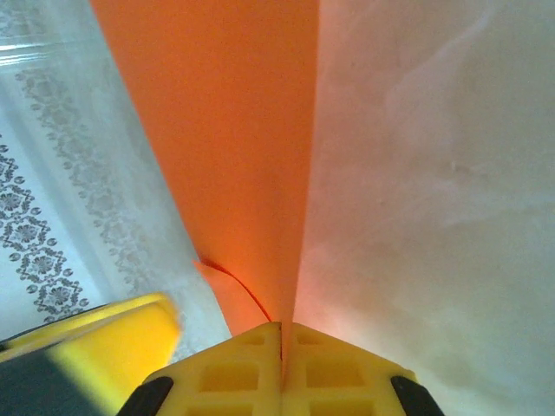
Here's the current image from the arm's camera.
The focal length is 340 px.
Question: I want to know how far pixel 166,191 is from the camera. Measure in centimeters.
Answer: about 17.4 centimeters

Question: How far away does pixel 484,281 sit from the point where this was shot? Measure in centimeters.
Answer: about 6.3 centimeters

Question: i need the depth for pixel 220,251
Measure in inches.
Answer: about 5.6 inches

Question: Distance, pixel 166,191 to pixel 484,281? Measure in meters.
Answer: about 0.148 meters

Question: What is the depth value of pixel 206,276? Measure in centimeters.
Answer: about 16.7 centimeters

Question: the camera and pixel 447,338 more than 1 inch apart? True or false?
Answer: true

